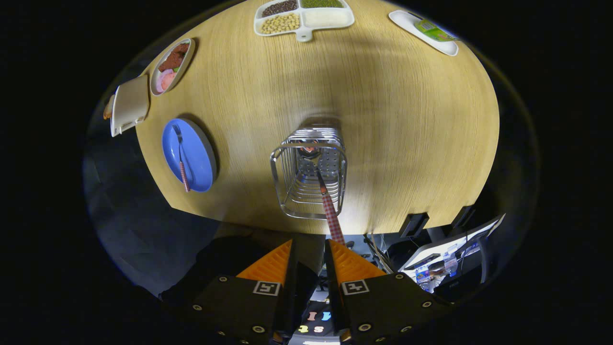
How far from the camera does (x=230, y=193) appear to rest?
352 millimetres

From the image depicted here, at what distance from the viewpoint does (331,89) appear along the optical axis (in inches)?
7.03

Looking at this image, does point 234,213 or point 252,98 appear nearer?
point 252,98

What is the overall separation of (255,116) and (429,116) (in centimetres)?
27.0

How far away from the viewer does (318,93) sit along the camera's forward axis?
185 millimetres

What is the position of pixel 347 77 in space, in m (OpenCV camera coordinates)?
(0.049, -0.154, 0.164)

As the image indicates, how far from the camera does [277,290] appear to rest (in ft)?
0.204

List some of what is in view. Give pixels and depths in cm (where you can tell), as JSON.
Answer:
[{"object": "white tray", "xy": [410, 26]}, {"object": "food dish", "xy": [172, 66]}, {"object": "wire cutlery holder", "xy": [309, 175]}, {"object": "blue plate", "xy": [187, 154], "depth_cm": 29.3}, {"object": "red-checked handle", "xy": [331, 218], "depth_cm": 16.1}]

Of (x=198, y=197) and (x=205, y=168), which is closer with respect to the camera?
(x=205, y=168)

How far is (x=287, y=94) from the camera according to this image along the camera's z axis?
19.2 cm

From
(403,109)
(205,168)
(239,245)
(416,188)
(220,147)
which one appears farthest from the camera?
(239,245)

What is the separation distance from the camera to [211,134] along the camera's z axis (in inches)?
10.09

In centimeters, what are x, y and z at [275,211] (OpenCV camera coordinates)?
(-8.3, 8.6, 35.4)

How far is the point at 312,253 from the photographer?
1.213 feet

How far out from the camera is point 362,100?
18.0cm

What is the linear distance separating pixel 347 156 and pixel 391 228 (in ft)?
0.753

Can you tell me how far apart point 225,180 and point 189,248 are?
1.156 metres

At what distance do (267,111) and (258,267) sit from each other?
22.8cm
